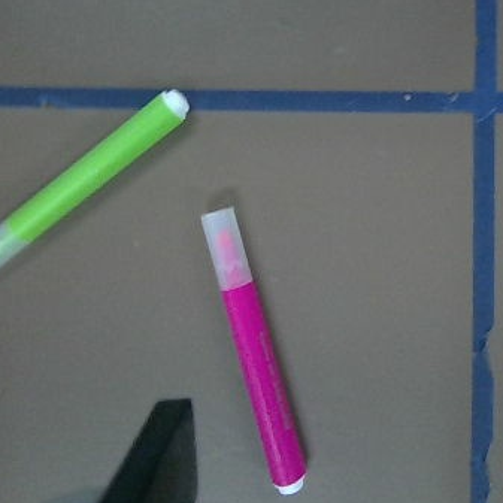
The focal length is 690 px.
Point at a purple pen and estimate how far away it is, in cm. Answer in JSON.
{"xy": [238, 290], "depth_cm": 31.1}
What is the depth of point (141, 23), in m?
0.321
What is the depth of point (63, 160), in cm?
32.3
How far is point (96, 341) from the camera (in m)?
0.325
